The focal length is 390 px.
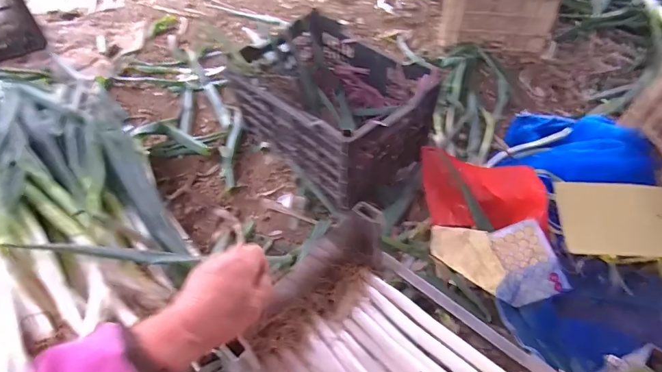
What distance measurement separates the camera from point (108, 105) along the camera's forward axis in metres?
1.239

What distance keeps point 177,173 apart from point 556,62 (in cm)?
126.3

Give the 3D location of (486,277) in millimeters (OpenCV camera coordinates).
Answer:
(331, 196, 835)

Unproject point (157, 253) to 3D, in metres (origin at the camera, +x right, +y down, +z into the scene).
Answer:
(-0.359, 0.140, 0.796)

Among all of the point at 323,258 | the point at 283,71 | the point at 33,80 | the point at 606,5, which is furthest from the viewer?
the point at 606,5

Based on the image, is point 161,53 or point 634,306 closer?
point 634,306

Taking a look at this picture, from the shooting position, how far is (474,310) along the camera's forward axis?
0.818m

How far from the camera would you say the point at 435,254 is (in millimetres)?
870

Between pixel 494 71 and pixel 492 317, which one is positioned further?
pixel 494 71

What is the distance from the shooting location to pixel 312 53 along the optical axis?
44.92 inches

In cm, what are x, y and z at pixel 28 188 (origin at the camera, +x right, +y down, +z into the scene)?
(-60.6, 0.4, 76.6)

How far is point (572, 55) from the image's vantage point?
1.298 metres

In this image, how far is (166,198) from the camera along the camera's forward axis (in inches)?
41.06

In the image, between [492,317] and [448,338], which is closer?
[448,338]

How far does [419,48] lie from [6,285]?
1368 mm

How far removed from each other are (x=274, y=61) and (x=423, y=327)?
796 mm

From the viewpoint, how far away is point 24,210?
2.467 ft

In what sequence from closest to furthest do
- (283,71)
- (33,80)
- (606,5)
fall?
1. (283,71)
2. (33,80)
3. (606,5)

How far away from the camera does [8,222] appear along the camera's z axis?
0.690 meters

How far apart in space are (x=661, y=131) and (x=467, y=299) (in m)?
0.638

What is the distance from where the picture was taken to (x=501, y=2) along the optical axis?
4.024 ft

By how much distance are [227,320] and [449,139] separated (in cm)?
90.1

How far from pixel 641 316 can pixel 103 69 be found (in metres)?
1.684
